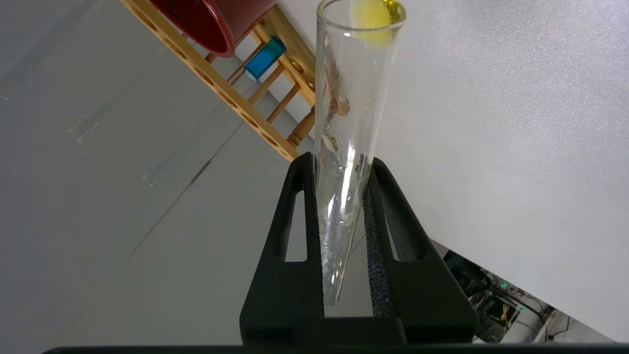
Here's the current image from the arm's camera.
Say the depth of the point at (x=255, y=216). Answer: 60.8 cm
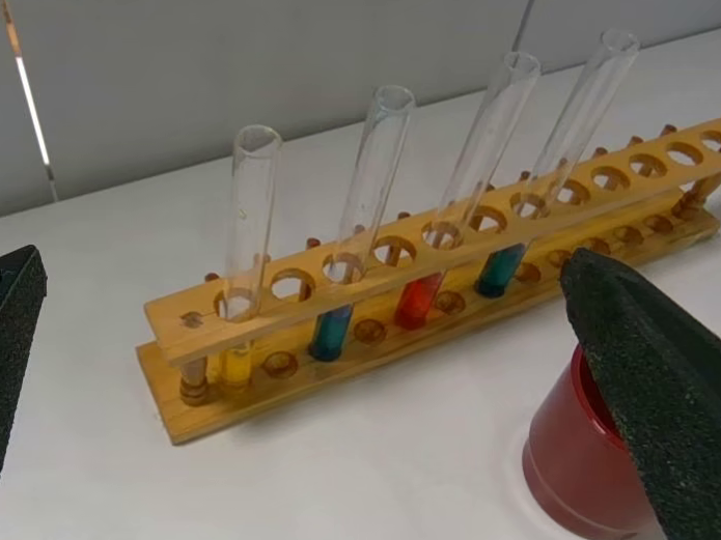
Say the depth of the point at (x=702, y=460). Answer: 9.3 cm
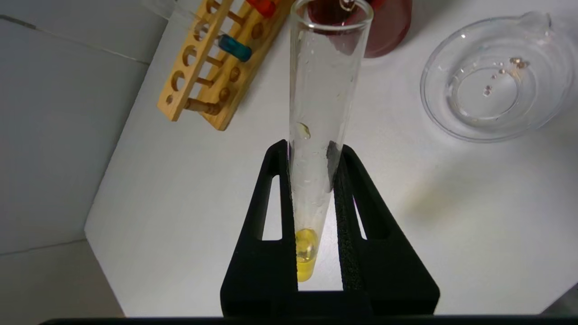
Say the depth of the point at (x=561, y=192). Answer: 21.2 cm
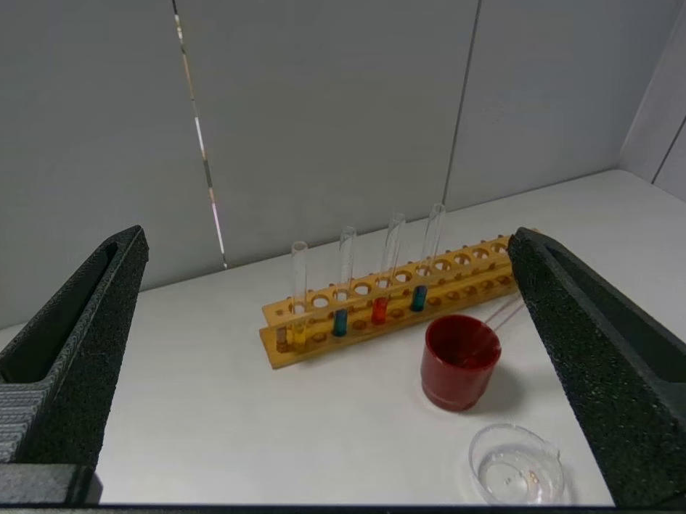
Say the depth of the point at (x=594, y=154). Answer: 95.7 cm
